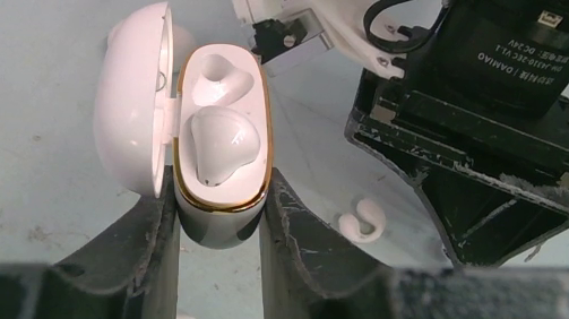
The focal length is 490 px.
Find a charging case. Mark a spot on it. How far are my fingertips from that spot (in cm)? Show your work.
Where the fingertips would meet: at (226, 176), depth ≈ 14.9 cm
Charging case: at (222, 224), depth ≈ 10.8 cm
Forward = object depth − fingertip depth = 10.8 − 14.9 = -4.1 cm
Right of the fingertips ≈ 0.0 cm
Down from the fingertips ≈ 0.6 cm
Total distance = √(forward² + right² + down²) = √((-4.1)² + 0.0² + 0.6²) = 4.1 cm
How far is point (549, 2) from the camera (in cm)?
16.5
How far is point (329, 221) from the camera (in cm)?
29.3
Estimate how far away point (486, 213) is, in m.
0.22
